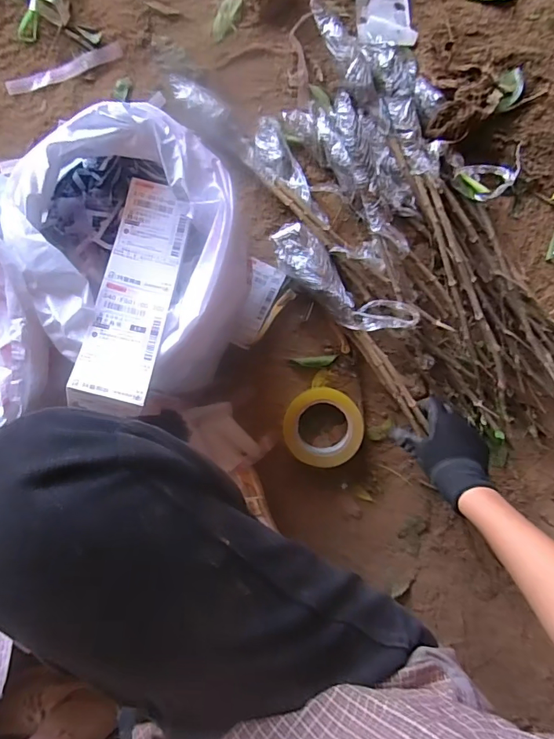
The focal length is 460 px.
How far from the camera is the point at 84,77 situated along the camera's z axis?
2.158 ft

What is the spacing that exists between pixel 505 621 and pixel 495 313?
1.606 ft

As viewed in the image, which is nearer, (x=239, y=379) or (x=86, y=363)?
(x=86, y=363)

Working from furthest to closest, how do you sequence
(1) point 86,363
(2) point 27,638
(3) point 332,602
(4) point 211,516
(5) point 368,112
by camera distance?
1. (5) point 368,112
2. (1) point 86,363
3. (3) point 332,602
4. (4) point 211,516
5. (2) point 27,638

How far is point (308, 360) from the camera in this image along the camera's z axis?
699 mm

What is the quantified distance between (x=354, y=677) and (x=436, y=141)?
2.055 feet

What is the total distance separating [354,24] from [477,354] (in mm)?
509

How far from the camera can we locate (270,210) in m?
0.687

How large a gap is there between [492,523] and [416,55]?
63.4 cm

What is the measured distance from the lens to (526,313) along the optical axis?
672 millimetres

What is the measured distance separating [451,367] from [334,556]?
338 mm

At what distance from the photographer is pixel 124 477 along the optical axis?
263 mm

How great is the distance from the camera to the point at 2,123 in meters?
0.644

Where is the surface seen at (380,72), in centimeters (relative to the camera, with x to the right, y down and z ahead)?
(13.6, -39.7, 62.6)

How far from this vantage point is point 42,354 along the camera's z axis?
1.607 ft

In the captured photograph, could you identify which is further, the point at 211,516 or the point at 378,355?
the point at 378,355

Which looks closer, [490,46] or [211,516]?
[211,516]

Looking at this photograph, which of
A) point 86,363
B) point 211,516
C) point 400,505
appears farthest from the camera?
point 400,505

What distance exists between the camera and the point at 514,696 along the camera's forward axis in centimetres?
75.7

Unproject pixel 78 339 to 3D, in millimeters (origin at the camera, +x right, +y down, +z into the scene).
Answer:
(-209, -31, 469)

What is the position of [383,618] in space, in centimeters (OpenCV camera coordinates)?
(9.0, 21.4, 40.5)

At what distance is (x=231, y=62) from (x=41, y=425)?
62.6 centimetres

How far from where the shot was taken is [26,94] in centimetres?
64.7
